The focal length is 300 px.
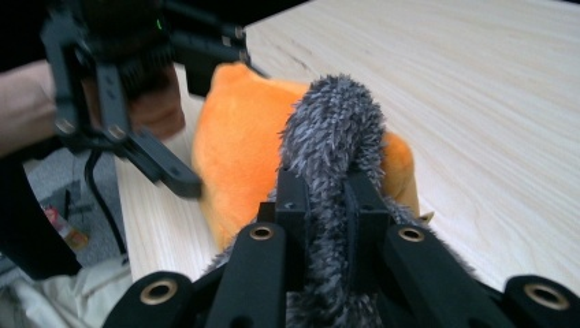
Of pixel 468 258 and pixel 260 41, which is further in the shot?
pixel 260 41

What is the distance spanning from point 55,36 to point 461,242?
27.9 centimetres

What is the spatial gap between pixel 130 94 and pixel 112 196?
1.250 m

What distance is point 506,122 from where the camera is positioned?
0.891 ft

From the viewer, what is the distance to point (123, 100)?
0.157 metres

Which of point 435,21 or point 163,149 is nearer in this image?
point 163,149

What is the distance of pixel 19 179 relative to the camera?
0.372m

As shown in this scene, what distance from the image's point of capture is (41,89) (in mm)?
257

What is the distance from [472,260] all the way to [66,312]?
1.278ft

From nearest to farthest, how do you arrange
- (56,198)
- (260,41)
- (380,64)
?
(380,64)
(260,41)
(56,198)

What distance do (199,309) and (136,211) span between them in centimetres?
25.1

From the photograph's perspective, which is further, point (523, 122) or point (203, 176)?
point (523, 122)

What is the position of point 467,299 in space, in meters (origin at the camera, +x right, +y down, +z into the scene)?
(0.029, 0.023, 0.049)

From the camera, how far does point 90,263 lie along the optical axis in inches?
41.79

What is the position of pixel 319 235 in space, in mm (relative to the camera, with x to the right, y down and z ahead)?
(8, 20, 82)

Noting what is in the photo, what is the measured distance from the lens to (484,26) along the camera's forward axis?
15.29 inches

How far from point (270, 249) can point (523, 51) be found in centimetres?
41.5

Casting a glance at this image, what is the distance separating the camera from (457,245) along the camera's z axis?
20.5 centimetres

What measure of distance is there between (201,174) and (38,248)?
41.6 centimetres

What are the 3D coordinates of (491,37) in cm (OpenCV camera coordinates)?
(25.2, -15.8, 36.8)

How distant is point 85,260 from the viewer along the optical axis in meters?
1.074

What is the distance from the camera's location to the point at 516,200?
0.219 metres

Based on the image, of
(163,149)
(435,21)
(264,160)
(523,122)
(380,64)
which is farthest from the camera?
(435,21)
